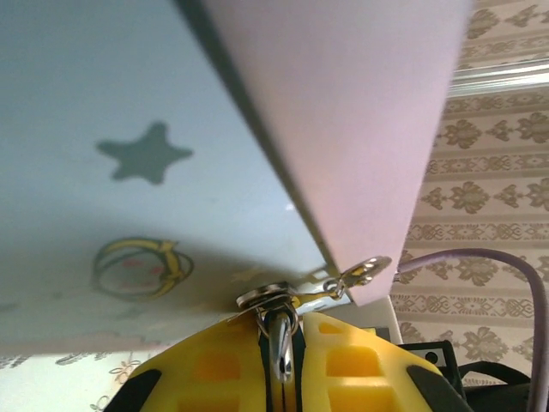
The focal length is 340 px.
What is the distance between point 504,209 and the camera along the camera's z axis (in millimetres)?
648

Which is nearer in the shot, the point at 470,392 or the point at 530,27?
the point at 470,392

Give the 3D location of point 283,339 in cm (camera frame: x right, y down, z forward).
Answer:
(0.1, 2.5, 6.3)

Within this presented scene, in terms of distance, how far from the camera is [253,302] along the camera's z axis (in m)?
0.075

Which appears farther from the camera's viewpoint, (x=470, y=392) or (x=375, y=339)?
(x=470, y=392)

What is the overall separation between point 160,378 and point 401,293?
67.2 cm

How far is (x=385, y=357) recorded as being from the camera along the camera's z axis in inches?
2.62

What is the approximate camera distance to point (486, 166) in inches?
26.69

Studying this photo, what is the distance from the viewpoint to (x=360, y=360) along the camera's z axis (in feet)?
0.228

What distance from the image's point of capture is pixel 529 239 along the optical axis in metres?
0.623

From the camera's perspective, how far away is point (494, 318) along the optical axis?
60.6 centimetres

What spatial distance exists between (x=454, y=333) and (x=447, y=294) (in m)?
0.070

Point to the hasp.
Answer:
[364, 271]

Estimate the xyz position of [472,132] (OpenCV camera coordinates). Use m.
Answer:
(0.414, -0.157, 0.704)

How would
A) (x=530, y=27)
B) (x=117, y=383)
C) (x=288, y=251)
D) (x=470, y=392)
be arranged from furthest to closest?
(x=530, y=27)
(x=470, y=392)
(x=117, y=383)
(x=288, y=251)

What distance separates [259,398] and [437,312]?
0.679 metres

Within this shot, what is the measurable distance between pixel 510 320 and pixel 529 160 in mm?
315

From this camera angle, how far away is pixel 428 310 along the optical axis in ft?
2.099
